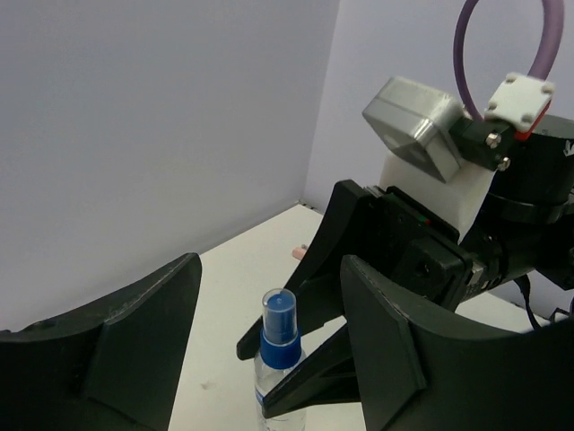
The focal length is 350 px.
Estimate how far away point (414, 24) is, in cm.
80.3
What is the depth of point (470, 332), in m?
0.07
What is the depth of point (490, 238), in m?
0.21
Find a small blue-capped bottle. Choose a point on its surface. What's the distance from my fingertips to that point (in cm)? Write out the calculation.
Where the fingertips would meet: at (270, 261), depth ≈ 14.9 cm
Small blue-capped bottle: at (280, 354), depth ≈ 17.9 cm
Ahead = object depth - fingertip depth = 17.9 - 14.9 = 3.0 cm
Right of the fingertips ≈ 0.4 cm
Down from the fingertips ≈ 5.1 cm
Distance = √(ahead² + right² + down²) = √(3.0² + 0.4² + 5.1²) = 5.9 cm
